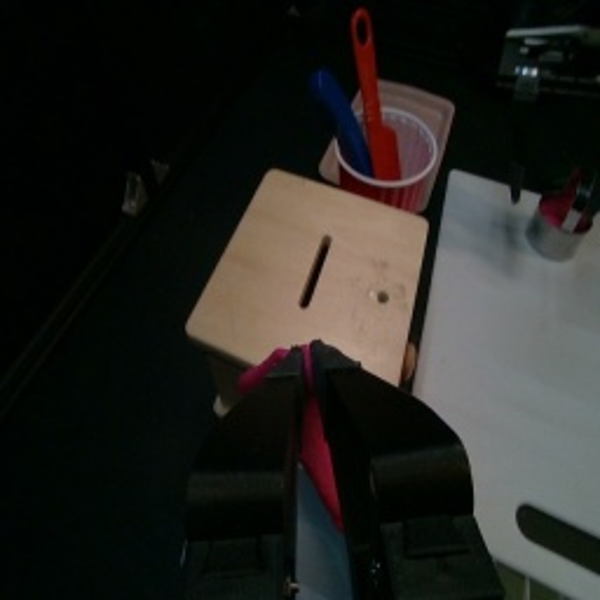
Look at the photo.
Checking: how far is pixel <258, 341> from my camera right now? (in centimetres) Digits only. 24.7
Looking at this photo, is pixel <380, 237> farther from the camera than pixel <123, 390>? Nope.
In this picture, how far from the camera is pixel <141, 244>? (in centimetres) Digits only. 42.7
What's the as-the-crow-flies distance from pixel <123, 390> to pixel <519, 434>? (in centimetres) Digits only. 35.4
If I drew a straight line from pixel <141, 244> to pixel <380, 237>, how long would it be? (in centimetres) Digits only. 28.6
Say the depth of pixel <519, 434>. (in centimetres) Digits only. 30.5
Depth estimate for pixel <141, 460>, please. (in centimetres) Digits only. 31.4
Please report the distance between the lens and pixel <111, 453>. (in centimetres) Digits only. 31.7
